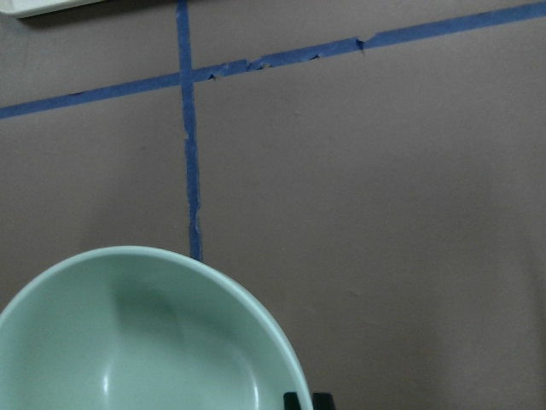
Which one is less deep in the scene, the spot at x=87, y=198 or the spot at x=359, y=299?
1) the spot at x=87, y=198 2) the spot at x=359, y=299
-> 2)
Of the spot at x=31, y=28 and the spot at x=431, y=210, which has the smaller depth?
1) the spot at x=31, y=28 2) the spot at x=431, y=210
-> 2)
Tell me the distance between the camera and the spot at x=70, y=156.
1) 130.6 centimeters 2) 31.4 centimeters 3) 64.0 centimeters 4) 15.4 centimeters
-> 2)
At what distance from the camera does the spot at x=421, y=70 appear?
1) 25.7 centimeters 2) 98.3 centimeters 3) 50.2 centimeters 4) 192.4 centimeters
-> 1)
